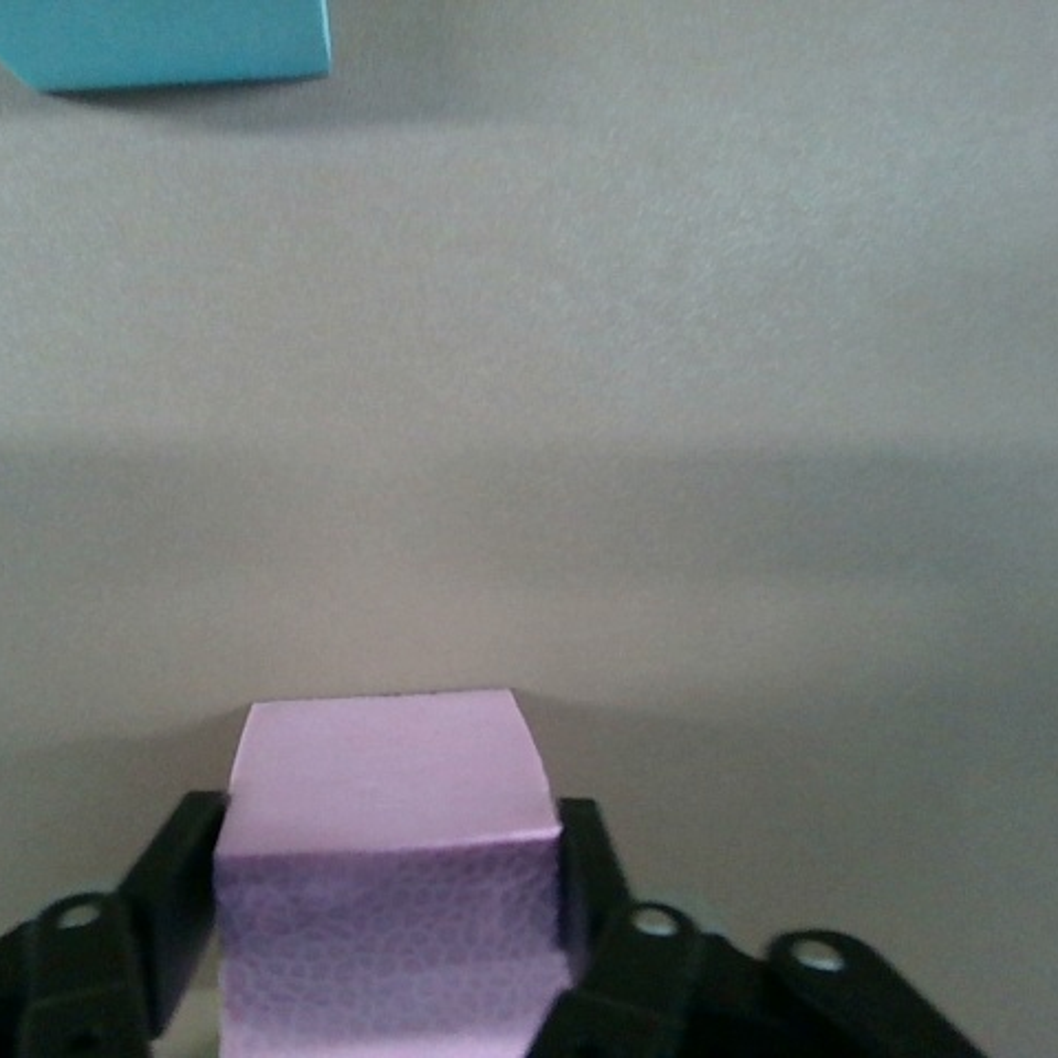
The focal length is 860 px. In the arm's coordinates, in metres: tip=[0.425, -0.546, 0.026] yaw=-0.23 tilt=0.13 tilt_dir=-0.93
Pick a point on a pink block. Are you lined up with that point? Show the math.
Pink block: at (386, 847)
Spot straight below the gripper: (389, 861)
Offset right in the image ≈ -0.001 m
Offset up in the image ≈ 0.020 m
Image right, in the arm's axes = (cos(yaw), sin(yaw)) = (cos(-0.23), sin(-0.23)) = (0.974, -0.228)
Image up, in the arm's axes = (-sin(yaw), cos(yaw)) = (0.228, 0.974)
Move = offset right * image right + offset up * image up = -0.001 * (0.974, -0.228) + 0.020 * (0.228, 0.974) = (0.004, 0.020) m
Target = tip + move = (0.425, -0.546) + (0.004, 0.020) = (0.429, -0.526) m
Length of the move = sqrt(0.004^2 + 0.020^2) = 0.02040 m
Lined up (within 0.02 m)? 0.02040 >= 0.02, so no
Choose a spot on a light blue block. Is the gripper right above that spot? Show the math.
Light blue block: at (153, 40)
Spot straight below the gripper: (389, 861)
Offset right in the image ≈ -0.037 m
Offset up in the image ≈ 0.152 m
Image right, in the arm's axes = (cos(yaw), sin(yaw)) = (cos(-0.23), sin(-0.23)) = (0.974, -0.228)
Image up, in the arm's axes = (-sin(yaw), cos(yaw)) = (0.228, 0.974)
Move = offset right * image right + offset up * image up = -0.037 * (0.974, -0.228) + 0.152 * (0.228, 0.974) = (-0.001, 0.156) m
Target = tip + move = (0.425, -0.546) + (-0.001, 0.156) = (0.424, -0.390) m
Length of the move = sqrt((-0.001)^2 + 0.156^2) = 0.156 m
Lined up (within 0.02 m)? 0.156 >= 0.02, so no
